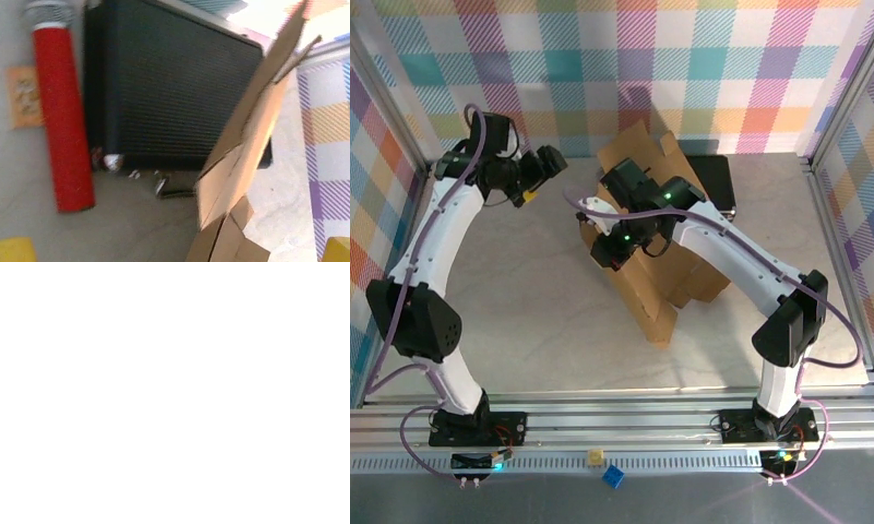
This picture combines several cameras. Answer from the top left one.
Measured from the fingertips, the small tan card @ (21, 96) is 11.5 inches away.
